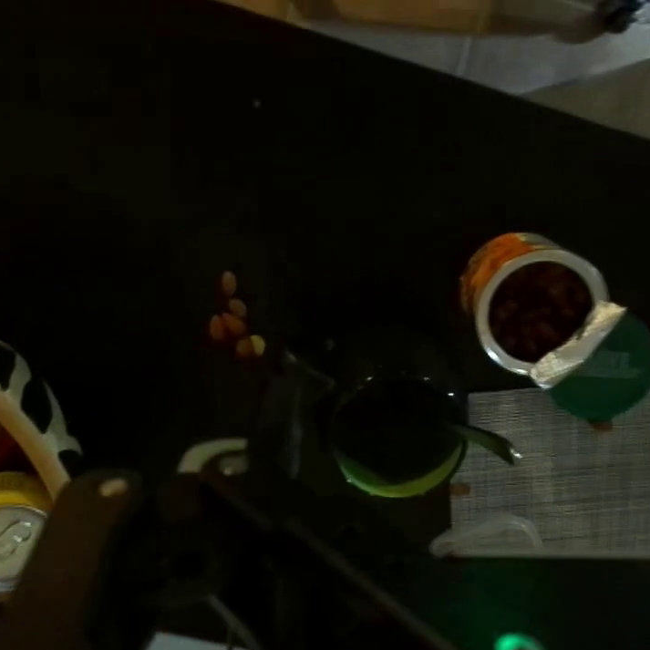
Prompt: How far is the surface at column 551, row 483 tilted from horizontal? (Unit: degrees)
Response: Roughly 1 deg

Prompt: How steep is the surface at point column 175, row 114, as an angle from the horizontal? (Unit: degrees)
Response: Roughly 0 deg

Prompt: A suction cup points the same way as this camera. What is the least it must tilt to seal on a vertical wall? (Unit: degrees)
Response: Roughly 72 deg

